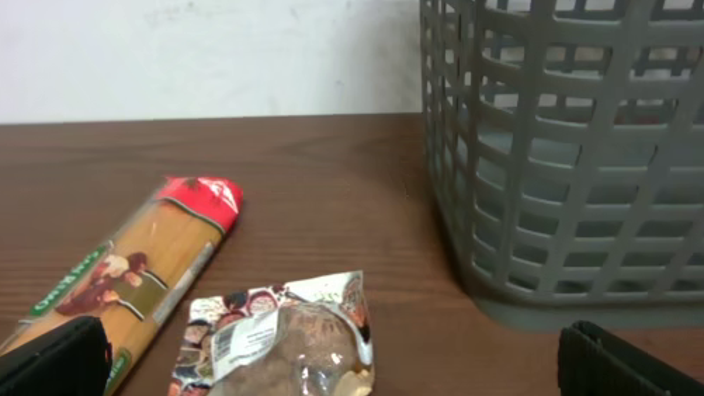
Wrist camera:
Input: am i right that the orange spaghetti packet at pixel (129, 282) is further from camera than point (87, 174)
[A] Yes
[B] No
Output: B
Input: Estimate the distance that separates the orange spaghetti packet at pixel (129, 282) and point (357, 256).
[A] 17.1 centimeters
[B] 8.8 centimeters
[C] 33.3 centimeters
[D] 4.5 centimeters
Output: A
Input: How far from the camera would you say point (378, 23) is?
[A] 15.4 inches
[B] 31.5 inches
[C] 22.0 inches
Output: C
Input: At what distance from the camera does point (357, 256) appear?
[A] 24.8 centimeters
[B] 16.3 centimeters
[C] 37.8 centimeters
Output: C
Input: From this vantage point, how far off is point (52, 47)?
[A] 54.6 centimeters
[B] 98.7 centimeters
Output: A
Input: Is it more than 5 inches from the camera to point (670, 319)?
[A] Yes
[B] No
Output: A
